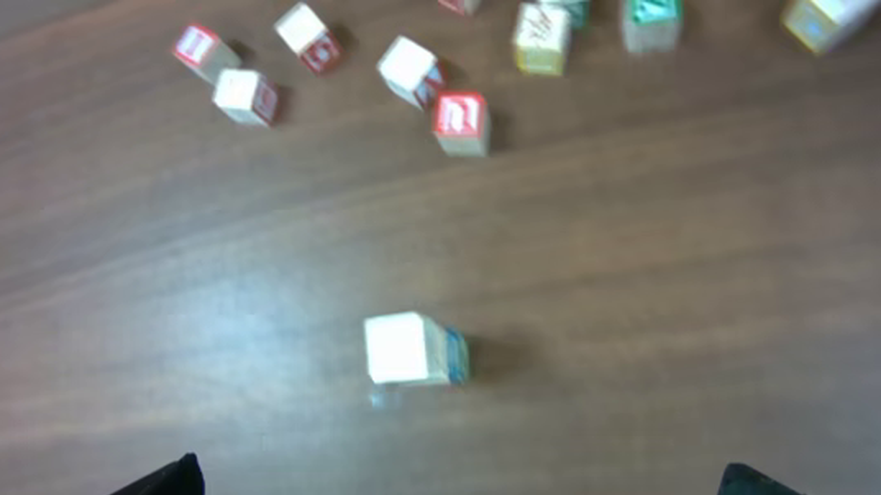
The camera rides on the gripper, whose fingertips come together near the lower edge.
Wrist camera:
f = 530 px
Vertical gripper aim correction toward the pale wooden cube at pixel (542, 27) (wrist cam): up
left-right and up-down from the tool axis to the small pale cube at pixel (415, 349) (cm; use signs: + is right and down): -2.3, 6.6
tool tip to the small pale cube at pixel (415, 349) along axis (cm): 16.1
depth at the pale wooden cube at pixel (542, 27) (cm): 35.2
